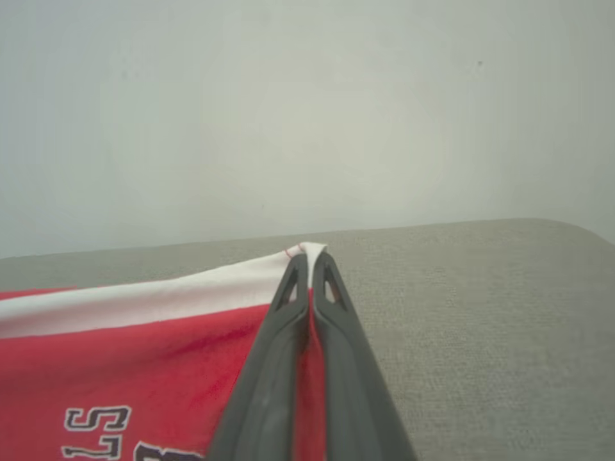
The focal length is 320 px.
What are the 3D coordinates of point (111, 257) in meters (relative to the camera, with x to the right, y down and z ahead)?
(-0.278, 0.039, 0.454)

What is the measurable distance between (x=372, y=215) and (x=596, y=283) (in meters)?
0.368

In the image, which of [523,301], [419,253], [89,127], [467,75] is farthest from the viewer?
[89,127]

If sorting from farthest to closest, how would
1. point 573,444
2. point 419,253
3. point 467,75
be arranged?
point 467,75 > point 419,253 > point 573,444

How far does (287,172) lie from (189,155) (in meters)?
0.179

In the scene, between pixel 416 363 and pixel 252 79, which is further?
pixel 252 79

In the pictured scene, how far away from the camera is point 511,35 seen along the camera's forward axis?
47.3 cm

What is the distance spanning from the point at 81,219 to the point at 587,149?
967 mm

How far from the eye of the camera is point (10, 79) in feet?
1.857

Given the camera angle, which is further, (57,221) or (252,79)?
(57,221)

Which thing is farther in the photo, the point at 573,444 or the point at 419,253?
the point at 419,253

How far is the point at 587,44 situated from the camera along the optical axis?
462 millimetres

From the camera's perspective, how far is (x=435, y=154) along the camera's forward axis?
1.803 ft

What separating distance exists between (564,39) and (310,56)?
1.288 ft

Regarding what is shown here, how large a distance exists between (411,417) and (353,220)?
449 millimetres

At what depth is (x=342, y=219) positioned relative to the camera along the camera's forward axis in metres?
0.610

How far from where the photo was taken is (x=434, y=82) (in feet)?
1.669

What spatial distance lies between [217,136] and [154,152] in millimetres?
124

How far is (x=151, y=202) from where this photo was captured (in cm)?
63.0

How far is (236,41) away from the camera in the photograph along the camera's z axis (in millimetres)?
518

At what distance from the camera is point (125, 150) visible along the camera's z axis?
0.598 m

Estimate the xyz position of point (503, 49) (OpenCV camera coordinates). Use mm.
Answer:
(303, -281, 480)

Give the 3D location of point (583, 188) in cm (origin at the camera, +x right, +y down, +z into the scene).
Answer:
(50.5, -7.9, 54.2)
